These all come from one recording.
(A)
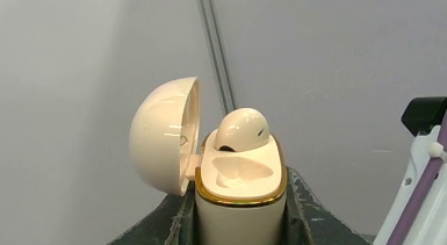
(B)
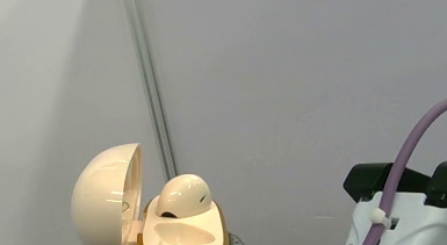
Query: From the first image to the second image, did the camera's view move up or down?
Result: up
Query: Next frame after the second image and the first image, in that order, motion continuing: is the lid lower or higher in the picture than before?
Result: higher
